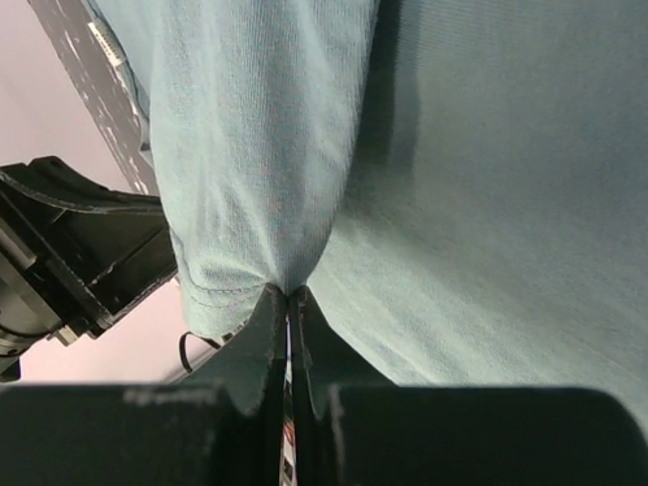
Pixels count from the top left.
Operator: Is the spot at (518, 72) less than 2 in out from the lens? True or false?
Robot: false
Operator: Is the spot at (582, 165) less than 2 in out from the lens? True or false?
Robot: false
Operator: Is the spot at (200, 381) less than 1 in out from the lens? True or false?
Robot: false
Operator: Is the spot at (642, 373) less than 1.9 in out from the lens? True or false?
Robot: false
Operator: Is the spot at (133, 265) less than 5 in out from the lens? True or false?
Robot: false
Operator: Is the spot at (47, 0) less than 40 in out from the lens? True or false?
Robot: true
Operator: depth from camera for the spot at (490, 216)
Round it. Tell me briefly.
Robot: Its depth is about 4 in.
